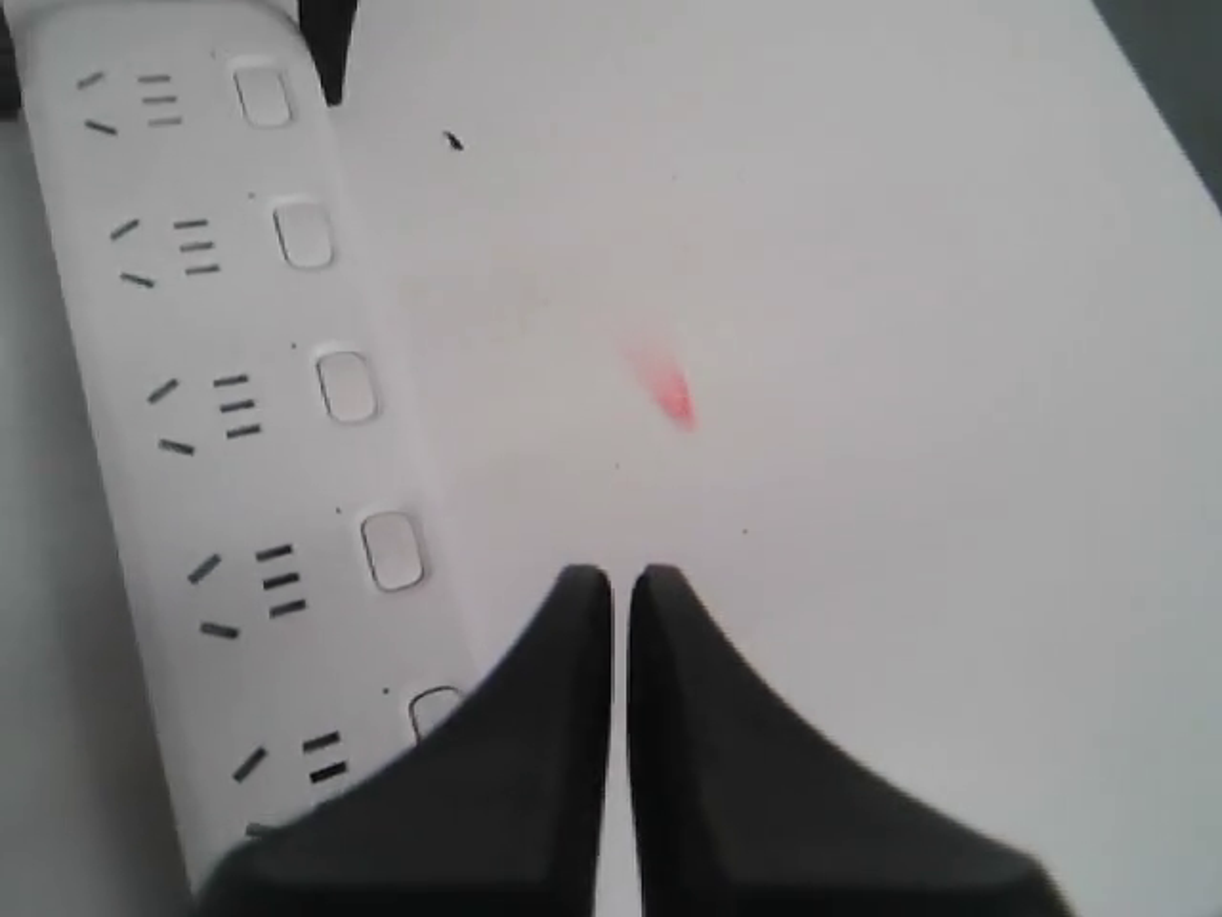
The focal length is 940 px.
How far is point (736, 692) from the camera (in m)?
0.085
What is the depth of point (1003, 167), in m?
0.380
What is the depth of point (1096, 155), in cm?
40.1
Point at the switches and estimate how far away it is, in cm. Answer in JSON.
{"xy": [346, 383], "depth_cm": 23.0}
